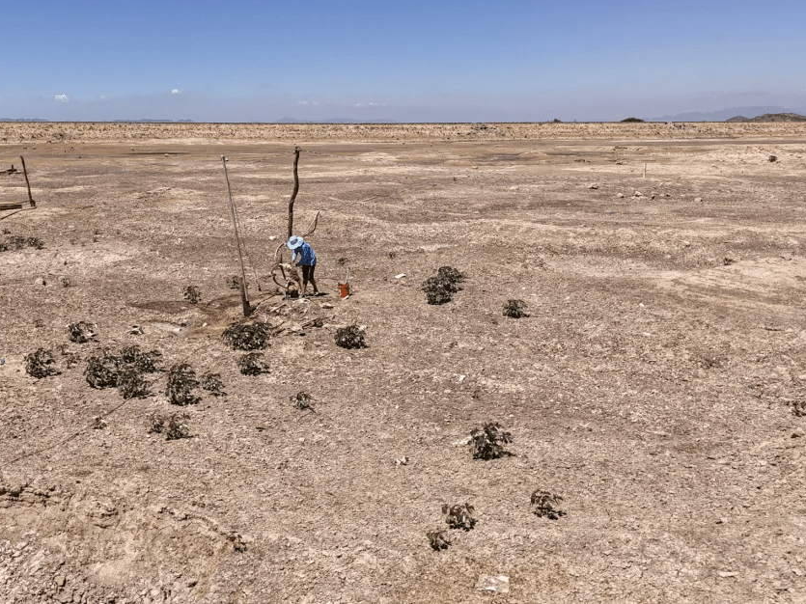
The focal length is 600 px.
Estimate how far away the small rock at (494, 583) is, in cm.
561.3
